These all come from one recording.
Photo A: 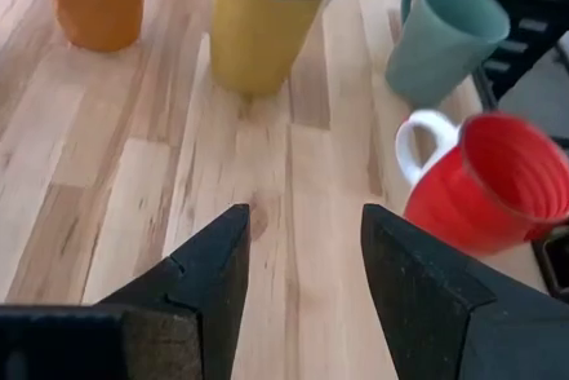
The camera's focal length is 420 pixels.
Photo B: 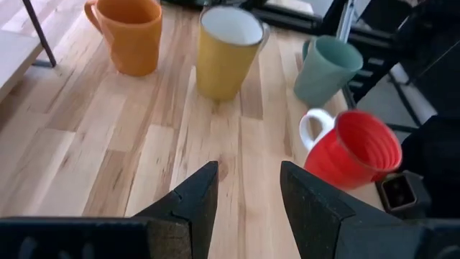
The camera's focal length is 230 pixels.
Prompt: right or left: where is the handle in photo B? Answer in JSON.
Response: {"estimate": "right"}

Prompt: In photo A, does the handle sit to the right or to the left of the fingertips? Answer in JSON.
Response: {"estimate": "right"}

